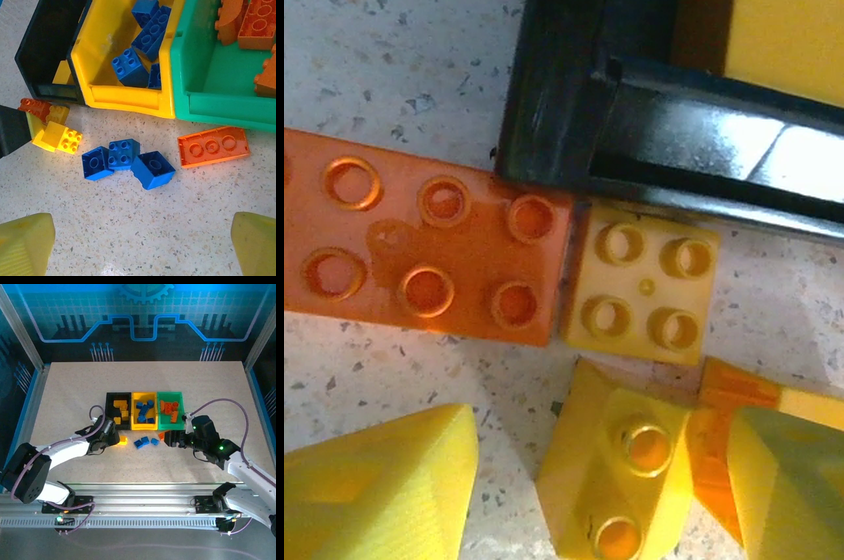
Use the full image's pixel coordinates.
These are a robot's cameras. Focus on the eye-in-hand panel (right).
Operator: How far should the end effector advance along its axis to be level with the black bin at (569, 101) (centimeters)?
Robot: 0.9cm
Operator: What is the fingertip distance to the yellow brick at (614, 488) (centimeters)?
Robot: 1.0cm
